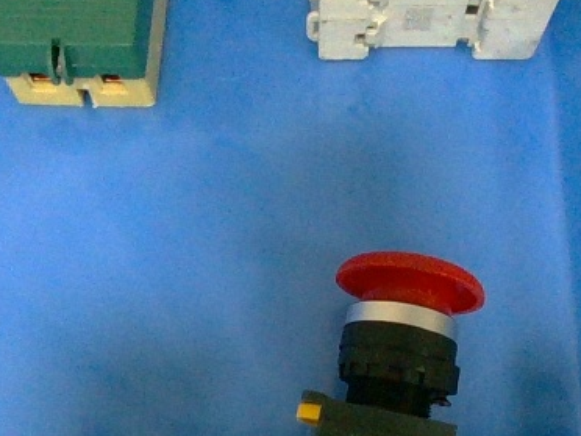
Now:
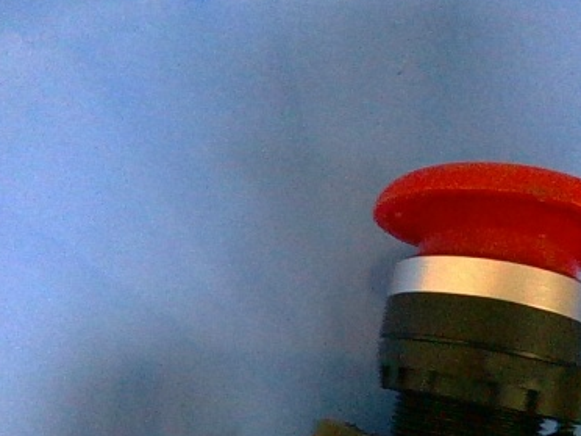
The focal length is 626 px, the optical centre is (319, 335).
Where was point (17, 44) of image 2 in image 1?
[97, 164]
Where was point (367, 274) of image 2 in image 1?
[329, 319]
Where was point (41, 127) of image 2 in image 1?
[112, 218]
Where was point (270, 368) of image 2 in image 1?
[266, 377]
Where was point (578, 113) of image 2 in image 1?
[462, 223]
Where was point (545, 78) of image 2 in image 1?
[441, 201]
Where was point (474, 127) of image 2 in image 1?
[396, 229]
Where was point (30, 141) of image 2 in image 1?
[105, 227]
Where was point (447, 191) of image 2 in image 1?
[377, 266]
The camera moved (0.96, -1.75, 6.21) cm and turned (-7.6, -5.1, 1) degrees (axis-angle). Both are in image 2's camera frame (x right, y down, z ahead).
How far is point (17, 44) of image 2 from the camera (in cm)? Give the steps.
Same point in image 1: (97, 164)
Lens distortion: small
Corrected for the turn = (97, 164) rotated by (7.6, 5.1, -1) degrees = (146, 81)
Shift in x = 146 − 17 = 129 px
Pixels from centre = 146 − 319 = -173 px
Depth = (focal length × move right − pixels from centre × move ahead) ÷ shift = (626 × 0.96 − (-173) × 6.21) ÷ 129 = (600.96 − (-1074.33)) ÷ 129 = 1675.29 ÷ 129 = 13.0 cm
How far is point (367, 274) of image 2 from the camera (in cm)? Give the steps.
Same point in image 1: (329, 319)
Lens distortion: small
Corrected for the turn = (329, 319) rotated by (7.6, 5.1, -1) degrees = (384, 234)
Shift in y = 234 − 274 = -40 px
Pixels from centre = 234 − 335 = -101 px
Depth = (focal length × move down − pixels from centre × move ahead) ÷ shift = (626 × (-1.75) − (-101) × 6.21) ÷ (-40) = (-1095.5 − (-627.21)) ÷ (-40) = -468.29 ÷ (-40) = 11.7 cm
